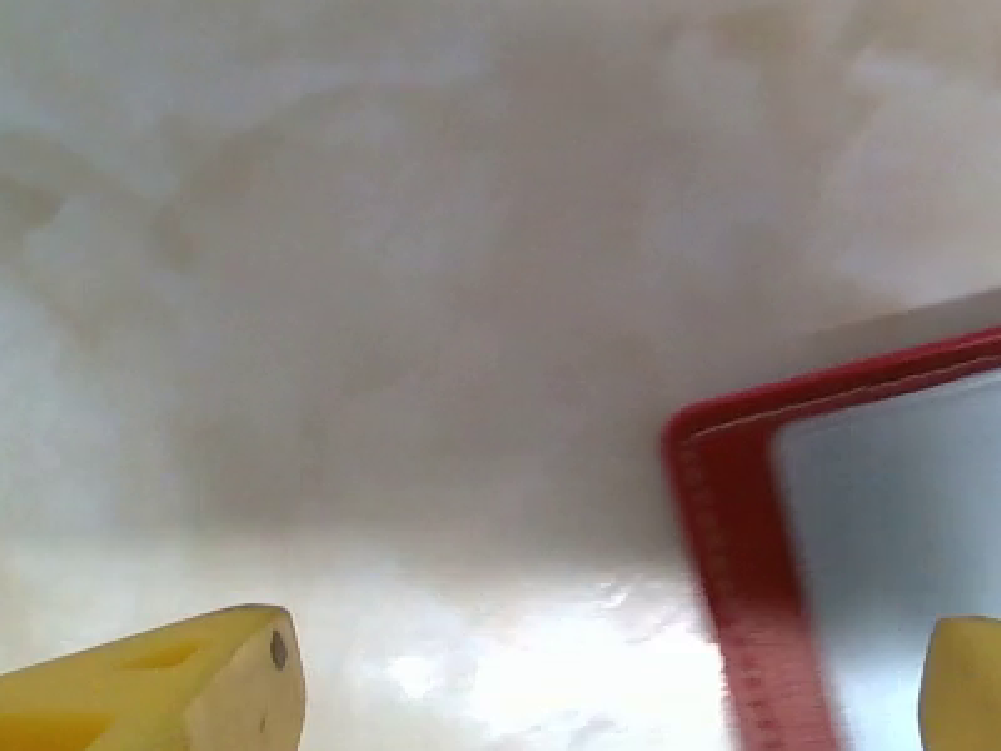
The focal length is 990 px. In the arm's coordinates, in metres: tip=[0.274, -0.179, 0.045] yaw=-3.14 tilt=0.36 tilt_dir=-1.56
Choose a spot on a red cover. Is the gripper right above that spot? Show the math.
Red cover: pixel (716, 441)
Going straight down, the gripper lands at: (612, 541)
Gap right in the image ≈ 0.013 m
Gap up in the image ≈ 0.013 m
Image right, in the arm's axes = (cos(yaw), sin(yaw)) = (cos(-3.14), sin(-3.14)) = (-1.000, -0.002)
Image up, in the arm's axes = (-sin(yaw), cos(yaw)) = (0.002, -1.000)
Move = gap right · image right + gap up · image up = 0.013 · (-1.000, -0.002) + 0.013 · (0.002, -1.000) = (-0.013, -0.013) m
Target = tip + move = (0.274, -0.179) + (-0.013, -0.013) = (0.261, -0.192) m
Length of the move = √((-0.013)² + (-0.013)²) = 0.018 m
Lined up (within 0.02 m)? 0.018 < 0.02, so yes
